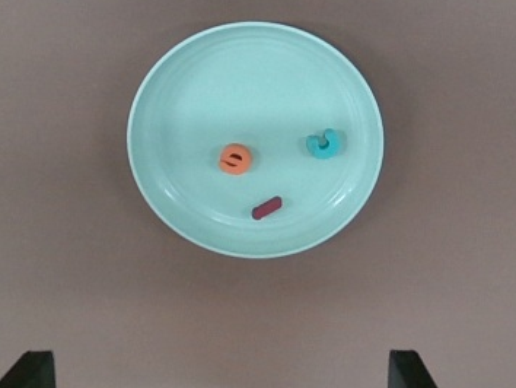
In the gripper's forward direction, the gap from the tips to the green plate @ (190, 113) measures 29 centimeters.
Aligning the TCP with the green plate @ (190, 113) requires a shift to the left.
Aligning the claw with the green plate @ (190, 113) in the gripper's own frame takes 5 centimeters to the left and 7 centimeters up.
